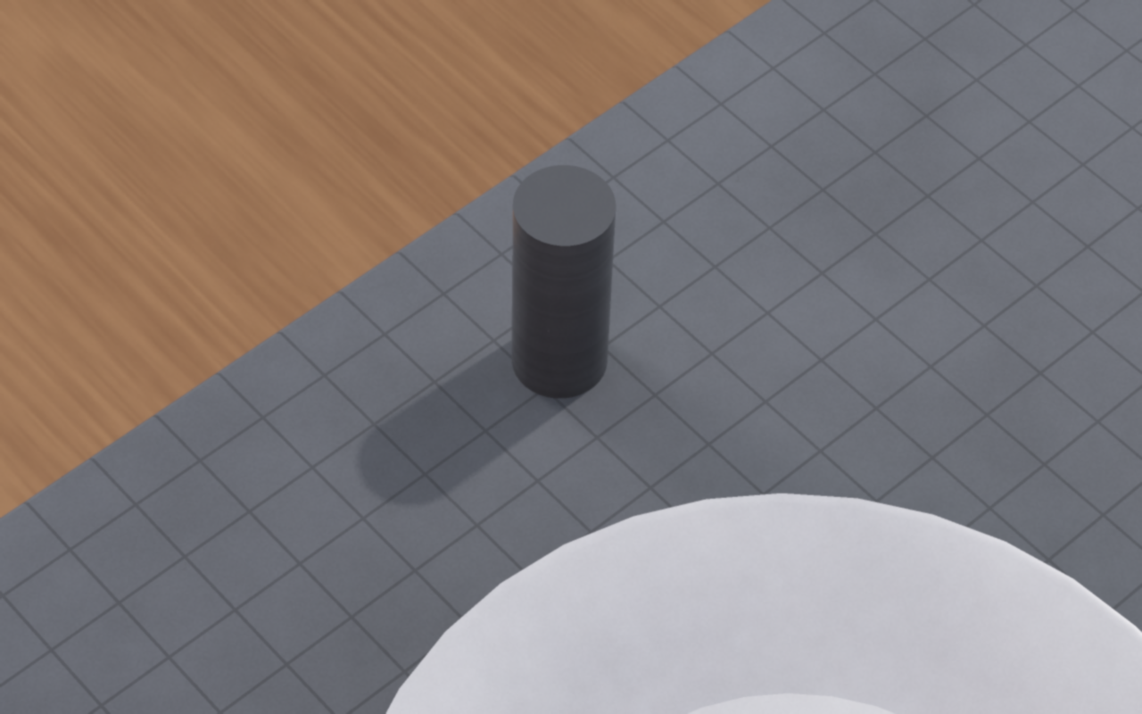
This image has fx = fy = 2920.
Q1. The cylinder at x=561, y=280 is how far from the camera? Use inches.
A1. Looks like 27.2 inches.

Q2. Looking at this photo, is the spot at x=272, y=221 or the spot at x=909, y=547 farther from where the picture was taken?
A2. The spot at x=272, y=221 is farther.

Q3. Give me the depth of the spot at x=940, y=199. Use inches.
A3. Roughly 30.4 inches from the viewpoint.

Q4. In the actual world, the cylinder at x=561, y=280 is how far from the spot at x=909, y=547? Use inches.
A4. 4.1 inches

